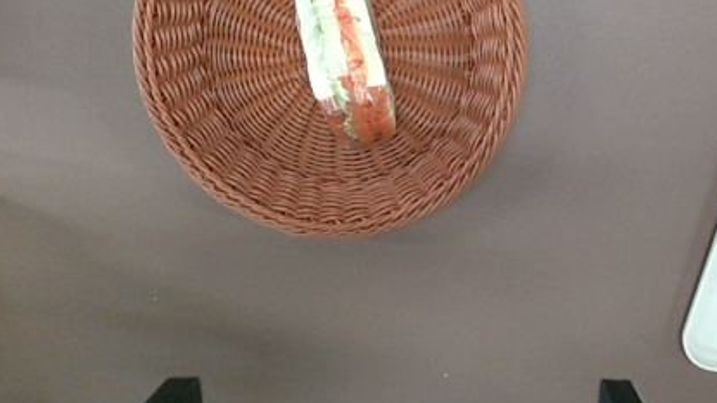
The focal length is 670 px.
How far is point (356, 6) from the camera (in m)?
0.471
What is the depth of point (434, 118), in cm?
55.7
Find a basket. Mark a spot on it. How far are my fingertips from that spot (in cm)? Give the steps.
Where the fingertips would meet: pixel (405, 388), depth ≈ 16.3 cm
Basket: pixel (222, 76), depth ≈ 54.5 cm
Ahead = object depth − fingertip depth = 54.5 − 16.3 = 38.2 cm
Right of the fingertips ≈ -17.8 cm
Down from the fingertips ≈ -13.1 cm
Distance = √(ahead² + right² + down²) = √(38.2² + (-17.8)² + (-13.1)²) = 44.1 cm
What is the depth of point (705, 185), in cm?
58.9
